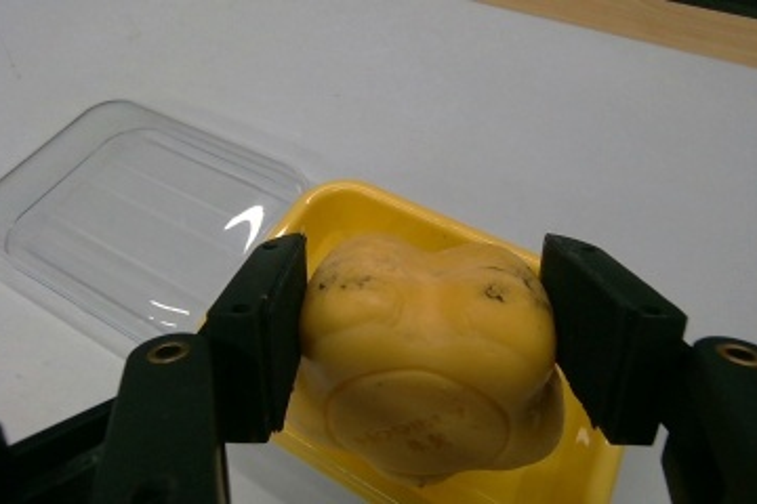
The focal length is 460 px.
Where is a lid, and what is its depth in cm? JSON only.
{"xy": [133, 213], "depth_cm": 21.5}
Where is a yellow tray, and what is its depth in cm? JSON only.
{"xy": [345, 208], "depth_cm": 17.8}
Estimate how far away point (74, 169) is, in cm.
23.1
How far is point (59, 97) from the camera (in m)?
0.260
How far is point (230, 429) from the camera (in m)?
0.076
